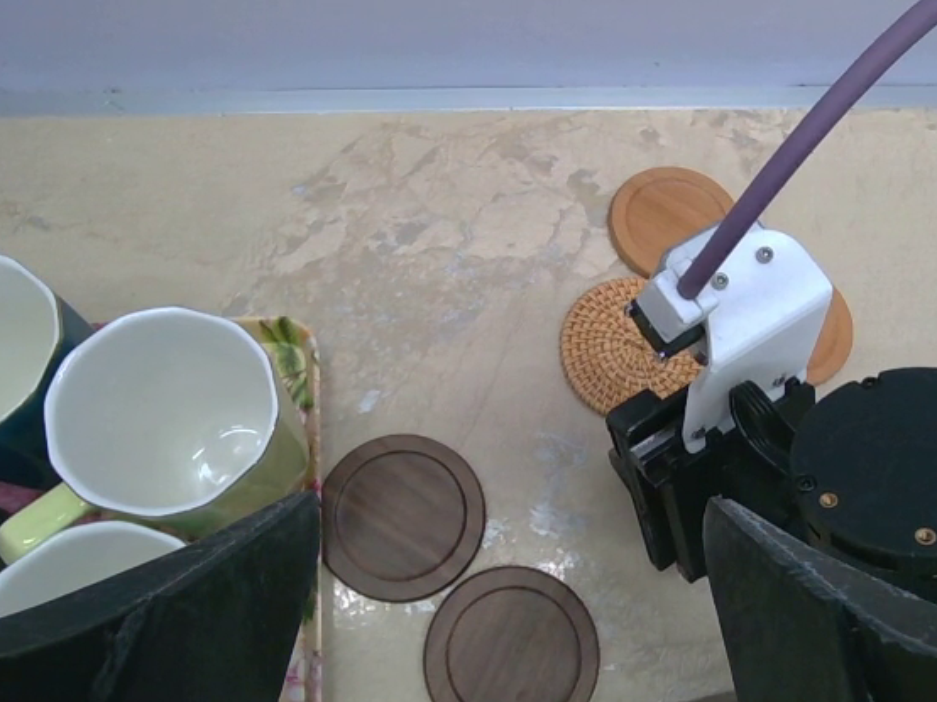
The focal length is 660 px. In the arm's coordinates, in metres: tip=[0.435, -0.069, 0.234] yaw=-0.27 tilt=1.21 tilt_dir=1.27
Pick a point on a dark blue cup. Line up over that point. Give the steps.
Dark blue cup: pixel (38, 329)
Spot straight below the gripper: (491, 595)
Gap right in the picture ≈ -0.187 m
Gap up in the picture ≈ 0.090 m
Picture right, in the arm's axes = (cos(yaw), sin(yaw)) = (cos(-0.27), sin(-0.27)) = (0.964, -0.267)
Picture up, in the arm's axes = (-sin(yaw), cos(yaw)) = (0.267, 0.964)
Move = gap right × picture right + gap up × picture up = -0.187 × (0.964, -0.267) + 0.090 × (0.267, 0.964) = (-0.156, 0.137) m
Target = tip + move = (0.435, -0.069) + (-0.156, 0.137) = (0.279, 0.068) m
Distance to move = √((-0.156)² + 0.137²) = 0.208 m
Lined up before moving (within 0.02 m)? 0.208 ≥ 0.02, so no
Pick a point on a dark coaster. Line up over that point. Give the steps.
Dark coaster: pixel (403, 499)
Spot straight below the gripper: (491, 595)
Gap right in the picture ≈ -0.049 m
Gap up in the picture ≈ 0.049 m
Picture right, in the arm's axes = (cos(yaw), sin(yaw)) = (cos(-0.27), sin(-0.27)) = (0.964, -0.267)
Picture up, in the arm's axes = (-sin(yaw), cos(yaw)) = (0.267, 0.964)
Move = gap right × picture right + gap up × picture up = -0.049 × (0.964, -0.267) + 0.049 × (0.267, 0.964) = (-0.034, 0.060) m
Target = tip + move = (0.435, -0.069) + (-0.034, 0.060) = (0.401, -0.009) m
Distance to move = √((-0.034)² + 0.060²) = 0.069 m
Lined up before moving (within 0.02 m)? 0.069 ≥ 0.02, so no
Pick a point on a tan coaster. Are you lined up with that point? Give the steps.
Tan coaster: pixel (665, 203)
Spot straight below the gripper: (491, 595)
Gap right in the picture ≈ 0.107 m
Gap up in the picture ≈ 0.251 m
Picture right, in the arm's axes = (cos(yaw), sin(yaw)) = (cos(-0.27), sin(-0.27)) = (0.964, -0.267)
Picture up, in the arm's axes = (-sin(yaw), cos(yaw)) = (0.267, 0.964)
Move = gap right × picture right + gap up × picture up = 0.107 × (0.964, -0.267) + 0.251 × (0.267, 0.964) = (0.170, 0.213) m
Target = tip + move = (0.435, -0.069) + (0.170, 0.213) = (0.605, 0.144) m
Distance to move = √(0.170² + 0.213²) = 0.273 m
Lined up (within 0.02 m)? 0.273 ≥ 0.02, so no
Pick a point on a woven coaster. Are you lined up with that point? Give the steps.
Woven coaster: pixel (609, 362)
Spot straight below the gripper: (491, 595)
Gap right in the picture ≈ 0.067 m
Gap up in the picture ≈ 0.135 m
Picture right, in the arm's axes = (cos(yaw), sin(yaw)) = (cos(-0.27), sin(-0.27)) = (0.964, -0.267)
Picture up, in the arm's axes = (-sin(yaw), cos(yaw)) = (0.267, 0.964)
Move = gap right × picture right + gap up × picture up = 0.067 × (0.964, -0.267) + 0.135 × (0.267, 0.964) = (0.101, 0.112) m
Target = tip + move = (0.435, -0.069) + (0.101, 0.112) = (0.536, 0.043) m
Distance to move = √(0.101² + 0.112²) = 0.151 m
Lined up (within 0.02 m)? 0.151 ≥ 0.02, so no
